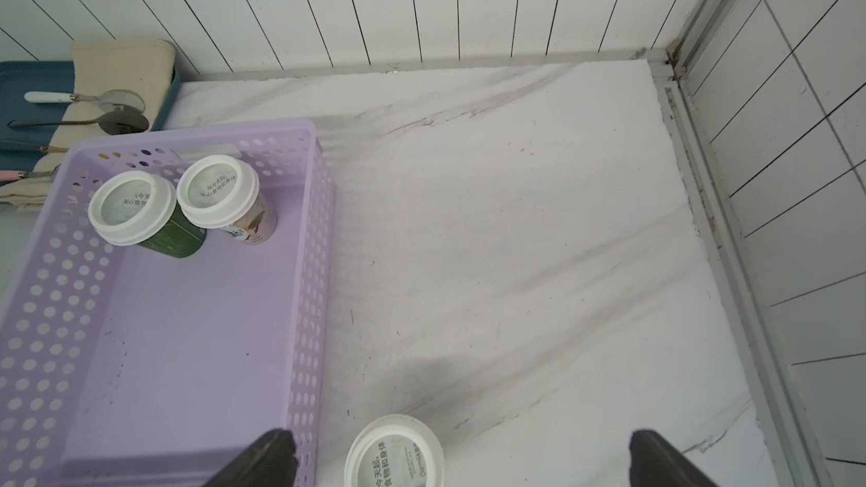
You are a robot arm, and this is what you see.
Input: Does the lilac basket at [148, 357] appear on the left or right relative to the tool tip?
1. right 2. left
Output: 2. left
Input: What's the spacing between the jaw tips and the yogurt cup at [221, 197]?
1. 34.9 cm 2. 60.7 cm 3. 20.0 cm 4. 11.5 cm
Output: 1. 34.9 cm
Input: With 50 cm more along my pointing direction, would I still be short of the lilac basket at [148, 357]?
1. Yes 2. No
Output: 2. No
